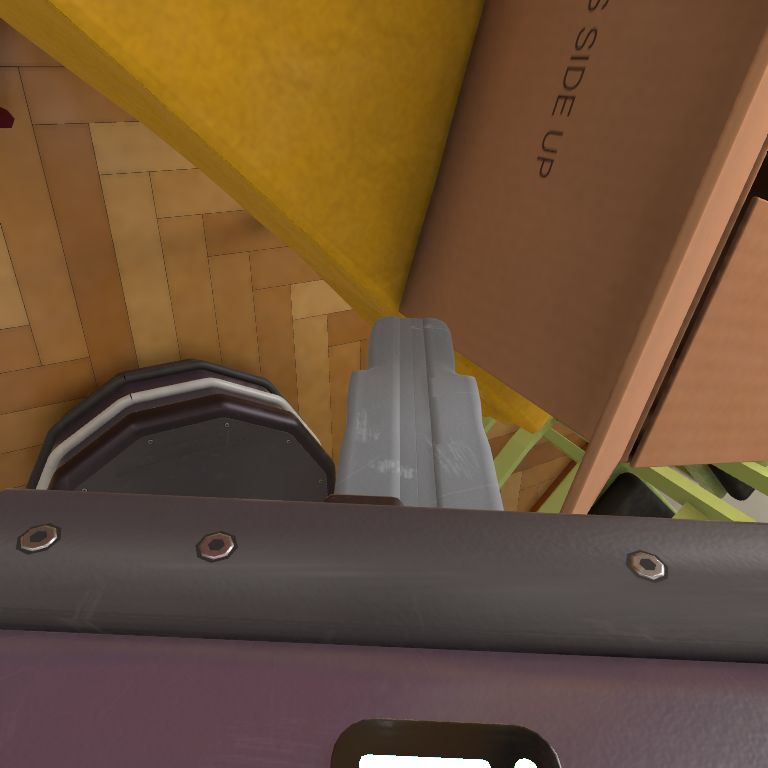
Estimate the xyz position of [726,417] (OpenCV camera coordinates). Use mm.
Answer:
(171, 17, 301)

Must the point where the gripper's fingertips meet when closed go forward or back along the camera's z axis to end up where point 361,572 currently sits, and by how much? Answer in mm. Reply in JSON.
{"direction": "back", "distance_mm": 95}

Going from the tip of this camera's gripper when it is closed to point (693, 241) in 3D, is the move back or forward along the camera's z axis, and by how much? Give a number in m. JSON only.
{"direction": "back", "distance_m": 0.029}

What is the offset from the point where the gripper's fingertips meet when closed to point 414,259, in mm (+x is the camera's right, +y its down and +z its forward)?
(15, -80, 269)

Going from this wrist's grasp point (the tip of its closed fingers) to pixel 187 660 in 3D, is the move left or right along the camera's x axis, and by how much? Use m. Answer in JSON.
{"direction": "left", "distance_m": 0.025}

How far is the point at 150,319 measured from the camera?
1094 millimetres

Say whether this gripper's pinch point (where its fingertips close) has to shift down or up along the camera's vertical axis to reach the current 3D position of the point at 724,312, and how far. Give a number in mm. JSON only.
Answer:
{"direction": "up", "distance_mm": 22}

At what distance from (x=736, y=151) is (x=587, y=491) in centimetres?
9.1

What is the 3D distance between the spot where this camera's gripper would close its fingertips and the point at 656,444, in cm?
17.2

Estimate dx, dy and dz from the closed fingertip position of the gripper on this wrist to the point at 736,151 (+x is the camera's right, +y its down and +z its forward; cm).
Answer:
(7.3, -4.3, -2.7)

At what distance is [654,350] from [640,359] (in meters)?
0.04

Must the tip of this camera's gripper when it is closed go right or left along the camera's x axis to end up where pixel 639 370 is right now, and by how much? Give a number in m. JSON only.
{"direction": "right", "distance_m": 0.058}

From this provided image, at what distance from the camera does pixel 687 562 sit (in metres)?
0.07

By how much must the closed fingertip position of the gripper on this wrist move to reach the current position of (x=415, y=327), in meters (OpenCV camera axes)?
(0.001, -0.005, -0.011)

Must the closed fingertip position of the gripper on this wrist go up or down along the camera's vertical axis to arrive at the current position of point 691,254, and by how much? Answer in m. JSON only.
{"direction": "up", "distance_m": 0.022}

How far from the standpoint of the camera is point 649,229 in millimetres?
274

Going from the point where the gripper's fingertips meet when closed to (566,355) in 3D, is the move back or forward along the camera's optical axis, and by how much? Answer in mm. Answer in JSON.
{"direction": "forward", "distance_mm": 148}

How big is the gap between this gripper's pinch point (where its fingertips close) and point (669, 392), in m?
0.16

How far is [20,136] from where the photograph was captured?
891mm

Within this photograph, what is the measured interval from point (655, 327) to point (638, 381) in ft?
0.10
